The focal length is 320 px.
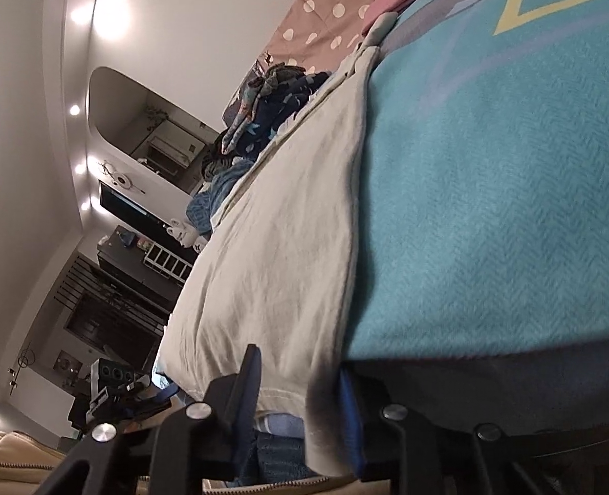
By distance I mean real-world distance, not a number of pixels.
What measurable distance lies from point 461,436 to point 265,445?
0.593 ft

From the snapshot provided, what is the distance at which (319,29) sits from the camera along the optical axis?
1195 mm

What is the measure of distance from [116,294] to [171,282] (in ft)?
4.093

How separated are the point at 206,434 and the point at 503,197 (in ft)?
0.319

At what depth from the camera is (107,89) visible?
2728mm

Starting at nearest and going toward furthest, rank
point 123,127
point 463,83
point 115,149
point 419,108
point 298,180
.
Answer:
1. point 463,83
2. point 419,108
3. point 298,180
4. point 115,149
5. point 123,127

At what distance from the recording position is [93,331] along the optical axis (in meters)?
4.576

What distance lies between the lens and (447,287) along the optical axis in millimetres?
74

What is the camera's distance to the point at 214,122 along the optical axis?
224.6cm

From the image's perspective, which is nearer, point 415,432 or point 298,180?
point 415,432

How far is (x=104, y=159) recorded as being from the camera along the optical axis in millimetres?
3279

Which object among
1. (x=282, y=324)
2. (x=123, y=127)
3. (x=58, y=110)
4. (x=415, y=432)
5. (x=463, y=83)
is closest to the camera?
(x=415, y=432)

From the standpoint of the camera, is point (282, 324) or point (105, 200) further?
point (105, 200)

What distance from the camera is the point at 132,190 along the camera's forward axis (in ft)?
11.886

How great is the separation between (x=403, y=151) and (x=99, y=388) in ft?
1.698

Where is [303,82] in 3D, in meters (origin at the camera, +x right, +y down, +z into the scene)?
(0.001, -0.406, 0.698)

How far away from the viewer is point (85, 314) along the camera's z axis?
4.562m

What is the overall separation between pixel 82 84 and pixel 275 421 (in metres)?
3.364

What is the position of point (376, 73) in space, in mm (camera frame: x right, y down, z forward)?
(45, -108, 170)

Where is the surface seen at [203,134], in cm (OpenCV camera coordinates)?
(-145.3, -167.7, 424.2)

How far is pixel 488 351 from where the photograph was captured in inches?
2.45

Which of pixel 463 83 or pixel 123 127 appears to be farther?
pixel 123 127

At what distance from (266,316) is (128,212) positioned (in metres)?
4.813
